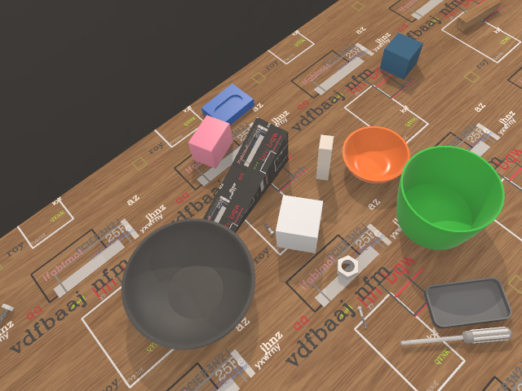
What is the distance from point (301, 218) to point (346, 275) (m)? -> 0.093 m
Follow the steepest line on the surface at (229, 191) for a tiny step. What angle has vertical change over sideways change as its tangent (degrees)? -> 25°
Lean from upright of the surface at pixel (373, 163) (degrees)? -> 90°
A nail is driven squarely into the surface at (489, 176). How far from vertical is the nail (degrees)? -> 86°
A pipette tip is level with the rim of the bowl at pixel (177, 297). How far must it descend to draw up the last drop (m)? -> 0.048 m
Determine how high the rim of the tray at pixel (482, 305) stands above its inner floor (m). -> 0.008 m
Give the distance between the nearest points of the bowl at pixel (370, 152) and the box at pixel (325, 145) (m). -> 0.016 m
